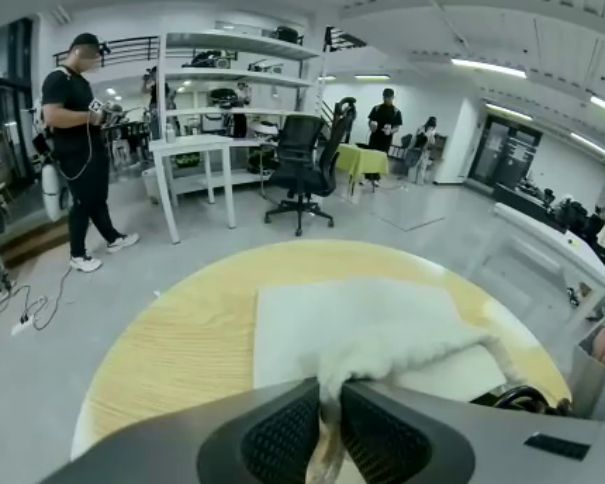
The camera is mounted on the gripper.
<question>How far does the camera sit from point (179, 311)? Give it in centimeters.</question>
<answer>around 23.8 centimeters</answer>
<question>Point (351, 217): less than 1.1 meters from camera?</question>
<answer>no</answer>
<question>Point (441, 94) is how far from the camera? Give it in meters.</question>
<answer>around 4.342 meters</answer>
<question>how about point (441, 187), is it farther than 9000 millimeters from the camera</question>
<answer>no</answer>
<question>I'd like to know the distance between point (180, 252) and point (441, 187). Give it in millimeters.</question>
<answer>around 5786 millimeters</answer>
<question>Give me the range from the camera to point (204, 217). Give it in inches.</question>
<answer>around 84.1 inches</answer>
